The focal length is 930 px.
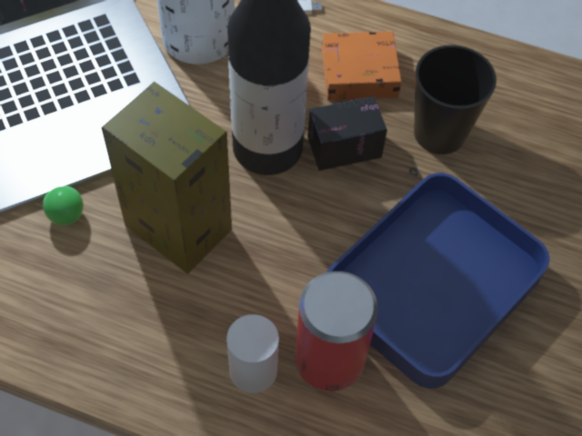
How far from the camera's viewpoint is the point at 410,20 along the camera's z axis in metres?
1.104

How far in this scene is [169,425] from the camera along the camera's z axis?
2.772ft

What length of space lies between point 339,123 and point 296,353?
248 mm

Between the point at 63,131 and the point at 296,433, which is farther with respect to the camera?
the point at 63,131

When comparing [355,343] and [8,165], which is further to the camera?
[8,165]

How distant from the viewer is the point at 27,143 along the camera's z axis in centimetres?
98.4

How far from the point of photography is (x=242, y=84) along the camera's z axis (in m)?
0.868

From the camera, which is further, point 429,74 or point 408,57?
point 408,57

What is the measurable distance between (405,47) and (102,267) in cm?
43.3

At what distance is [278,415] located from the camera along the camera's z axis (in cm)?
85.3

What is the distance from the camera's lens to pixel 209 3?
0.975 metres

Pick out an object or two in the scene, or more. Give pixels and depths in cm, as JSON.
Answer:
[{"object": "cup", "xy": [452, 86], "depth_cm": 99.8}, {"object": "box", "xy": [170, 175], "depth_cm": 77.9}]

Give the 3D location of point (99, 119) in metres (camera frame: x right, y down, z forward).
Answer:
(-0.206, -0.106, 1.002)

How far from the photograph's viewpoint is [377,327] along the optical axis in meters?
0.897

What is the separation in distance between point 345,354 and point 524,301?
0.229 meters

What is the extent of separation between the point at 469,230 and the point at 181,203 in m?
0.314

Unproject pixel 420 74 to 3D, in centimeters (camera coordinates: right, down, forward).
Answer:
(13.3, -14.8, 95.8)

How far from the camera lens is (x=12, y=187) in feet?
3.134
